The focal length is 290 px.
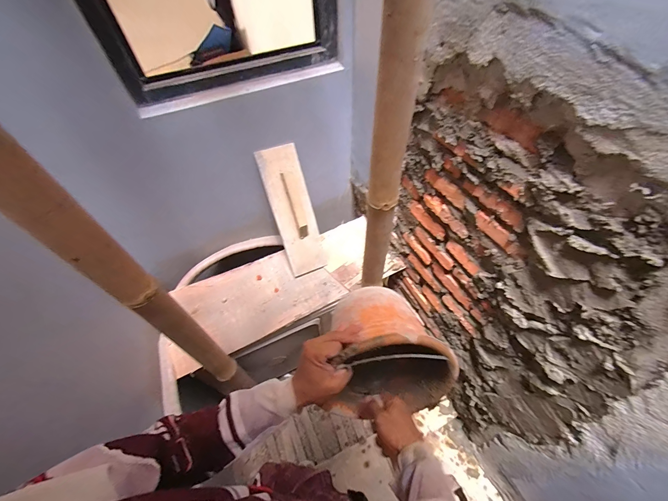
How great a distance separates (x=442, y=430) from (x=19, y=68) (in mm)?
1588

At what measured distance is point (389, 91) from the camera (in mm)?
460

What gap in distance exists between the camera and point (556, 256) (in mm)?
550

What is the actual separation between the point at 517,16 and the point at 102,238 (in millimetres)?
747

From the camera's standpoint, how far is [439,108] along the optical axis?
701mm

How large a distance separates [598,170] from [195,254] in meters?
1.265

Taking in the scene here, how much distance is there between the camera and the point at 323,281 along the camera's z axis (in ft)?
3.730

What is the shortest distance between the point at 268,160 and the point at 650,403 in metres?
1.080

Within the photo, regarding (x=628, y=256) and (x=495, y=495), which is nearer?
(x=628, y=256)

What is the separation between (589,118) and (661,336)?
35.4cm

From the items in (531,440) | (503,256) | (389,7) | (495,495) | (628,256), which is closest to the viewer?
(389,7)

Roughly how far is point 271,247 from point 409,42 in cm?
95.6

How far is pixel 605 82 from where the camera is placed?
390mm

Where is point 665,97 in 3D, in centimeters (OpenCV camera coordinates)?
(39.8, -18.3, 34.4)

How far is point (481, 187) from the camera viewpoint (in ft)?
2.215

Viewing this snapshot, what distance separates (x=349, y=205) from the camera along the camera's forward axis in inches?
52.38

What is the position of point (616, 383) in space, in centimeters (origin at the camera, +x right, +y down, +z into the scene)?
(52.3, 24.6, 52.9)

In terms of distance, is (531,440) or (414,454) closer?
(414,454)

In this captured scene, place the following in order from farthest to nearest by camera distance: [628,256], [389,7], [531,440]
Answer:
1. [531,440]
2. [628,256]
3. [389,7]

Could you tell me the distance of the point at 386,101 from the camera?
472 mm

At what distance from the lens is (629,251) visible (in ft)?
1.451

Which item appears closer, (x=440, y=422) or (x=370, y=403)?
(x=370, y=403)

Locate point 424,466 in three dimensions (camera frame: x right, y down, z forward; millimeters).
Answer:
(125, 298, 395)
